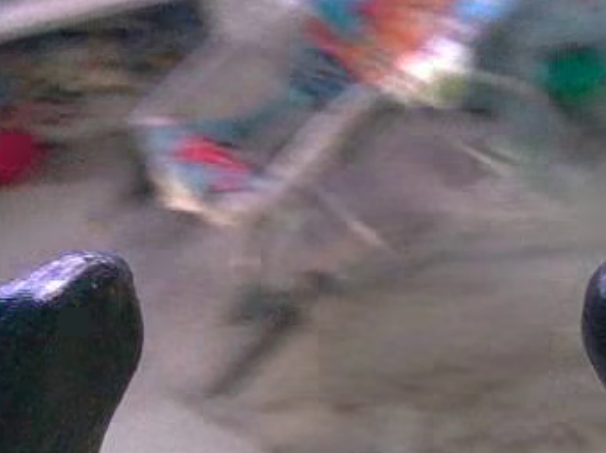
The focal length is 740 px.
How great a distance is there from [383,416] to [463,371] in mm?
123

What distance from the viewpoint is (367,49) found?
112.0 cm

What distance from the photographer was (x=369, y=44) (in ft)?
3.71

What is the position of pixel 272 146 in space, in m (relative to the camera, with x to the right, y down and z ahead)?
(-0.047, -0.120, 1.119)

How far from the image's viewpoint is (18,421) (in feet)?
0.23

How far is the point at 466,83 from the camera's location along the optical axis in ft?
3.62

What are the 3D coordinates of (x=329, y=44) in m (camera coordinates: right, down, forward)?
(0.044, -0.299, 1.214)

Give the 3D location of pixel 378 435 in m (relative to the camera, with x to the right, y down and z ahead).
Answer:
(0.096, 0.268, 0.926)

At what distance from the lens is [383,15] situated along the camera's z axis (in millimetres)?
1160

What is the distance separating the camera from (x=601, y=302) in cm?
10.1

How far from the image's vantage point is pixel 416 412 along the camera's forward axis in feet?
3.08

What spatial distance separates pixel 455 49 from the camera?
3.355 ft

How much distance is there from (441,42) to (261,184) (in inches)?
12.68

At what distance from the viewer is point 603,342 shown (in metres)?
0.10
